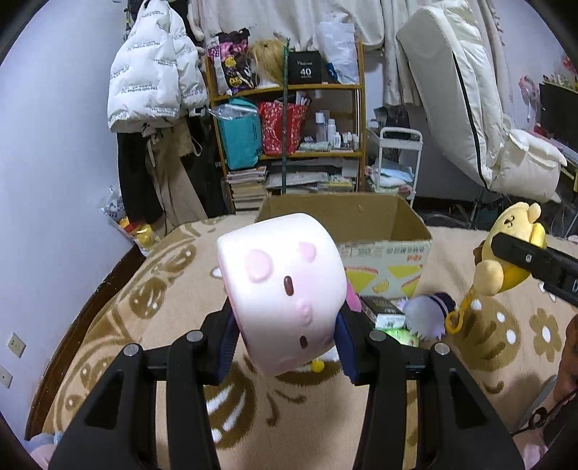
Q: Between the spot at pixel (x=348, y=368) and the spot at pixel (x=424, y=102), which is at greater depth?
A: spot at pixel (x=424, y=102)
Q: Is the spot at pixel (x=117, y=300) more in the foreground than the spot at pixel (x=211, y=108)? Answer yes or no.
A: Yes.
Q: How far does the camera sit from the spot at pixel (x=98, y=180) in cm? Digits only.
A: 80.4
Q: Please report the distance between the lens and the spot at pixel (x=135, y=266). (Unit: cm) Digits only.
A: 110.9
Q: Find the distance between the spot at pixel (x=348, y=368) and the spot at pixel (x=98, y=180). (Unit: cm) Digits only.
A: 126.5
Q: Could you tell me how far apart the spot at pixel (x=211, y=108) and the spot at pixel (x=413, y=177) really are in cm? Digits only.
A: 98.6
